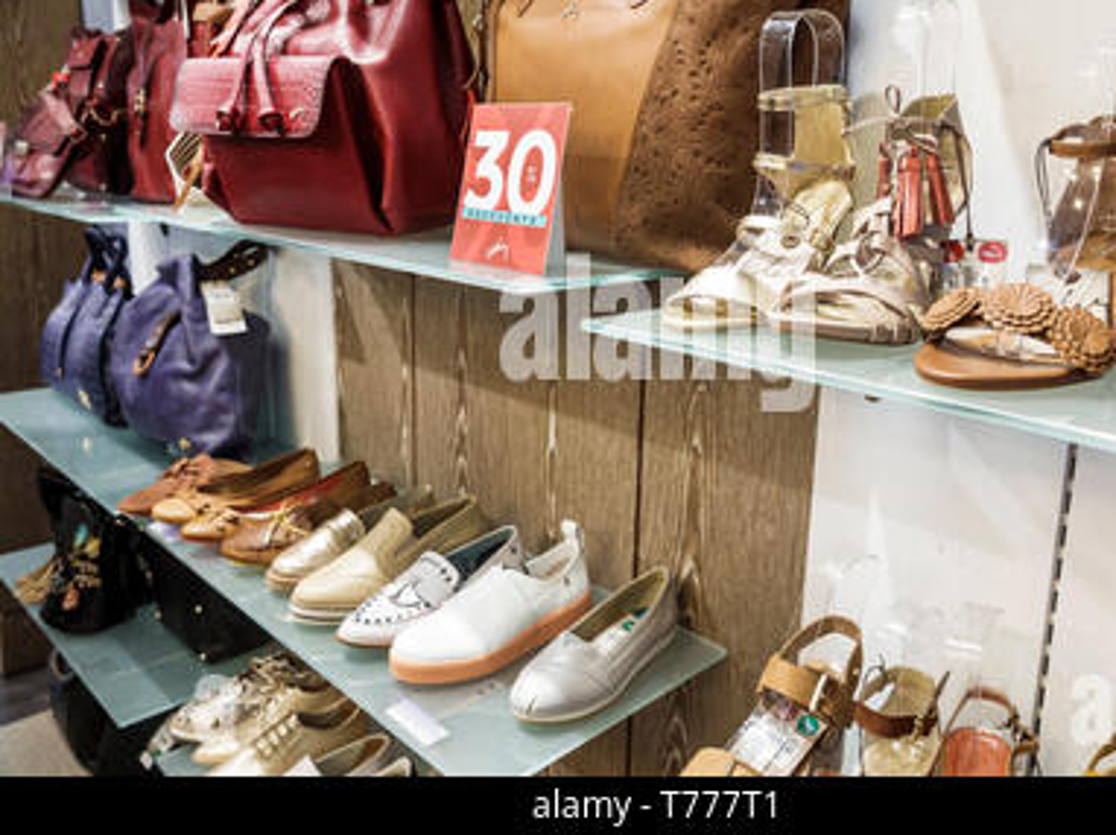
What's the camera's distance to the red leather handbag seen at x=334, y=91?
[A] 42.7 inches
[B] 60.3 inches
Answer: A
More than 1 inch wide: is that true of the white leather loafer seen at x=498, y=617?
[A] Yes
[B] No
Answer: A
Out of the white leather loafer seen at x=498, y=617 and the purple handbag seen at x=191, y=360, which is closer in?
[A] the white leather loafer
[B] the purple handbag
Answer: A
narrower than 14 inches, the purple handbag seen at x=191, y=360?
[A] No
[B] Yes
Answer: B
